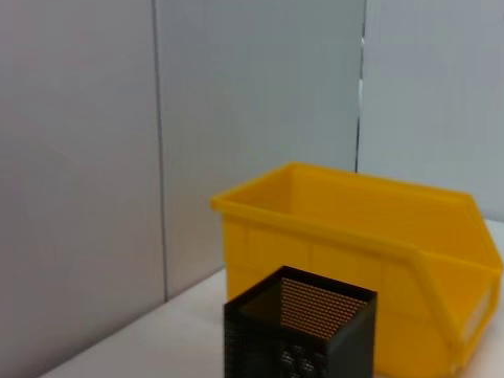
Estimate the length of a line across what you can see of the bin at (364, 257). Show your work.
Physical size: about 24.0 cm
Edge pixels: (224, 249), (498, 299)
Apparent size = sqrt((498 - 224)^2 + (299 - 249)^2) = 279 px
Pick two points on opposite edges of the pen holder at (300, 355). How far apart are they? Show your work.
Physical size: about 9.5 cm
Edge pixels: (223, 339), (373, 339)
Apparent size = 373 - 223 = 150 px
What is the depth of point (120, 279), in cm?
56.4
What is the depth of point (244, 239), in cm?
53.1
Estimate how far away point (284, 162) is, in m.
0.771
